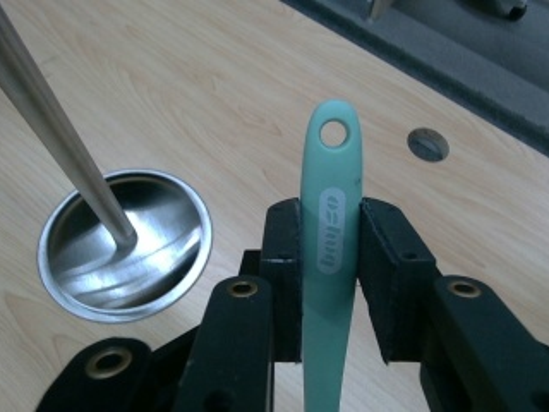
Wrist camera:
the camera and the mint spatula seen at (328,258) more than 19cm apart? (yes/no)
No
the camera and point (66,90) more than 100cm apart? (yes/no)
No
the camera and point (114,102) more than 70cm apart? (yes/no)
No
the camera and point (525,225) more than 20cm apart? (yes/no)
Yes
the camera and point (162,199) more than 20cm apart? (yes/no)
Yes
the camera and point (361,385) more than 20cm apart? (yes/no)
Yes
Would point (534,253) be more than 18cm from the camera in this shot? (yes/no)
Yes
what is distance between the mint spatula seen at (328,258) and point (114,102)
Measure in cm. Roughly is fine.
39
